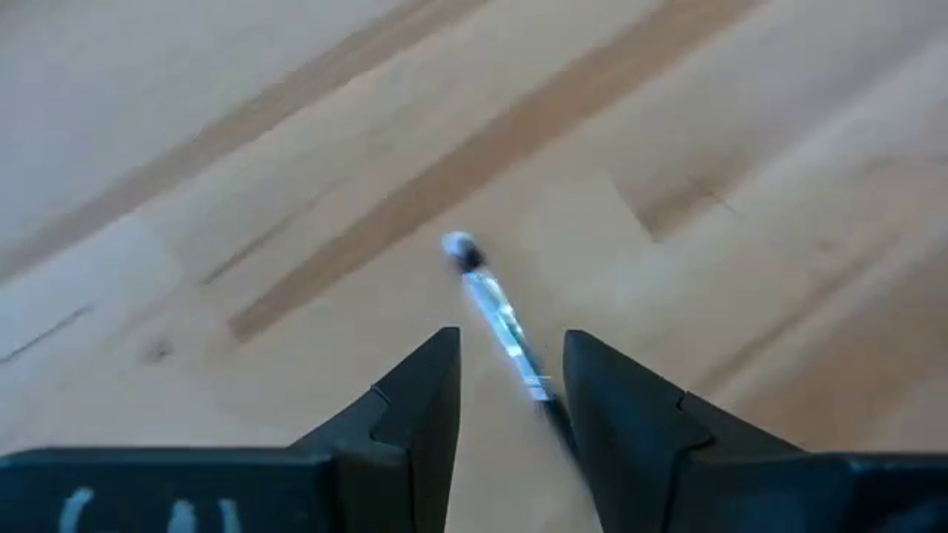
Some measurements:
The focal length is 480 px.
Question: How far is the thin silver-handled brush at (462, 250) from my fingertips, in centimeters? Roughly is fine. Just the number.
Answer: 3

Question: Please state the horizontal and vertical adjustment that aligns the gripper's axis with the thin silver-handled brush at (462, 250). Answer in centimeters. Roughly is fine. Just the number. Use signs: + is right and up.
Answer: -1, 2

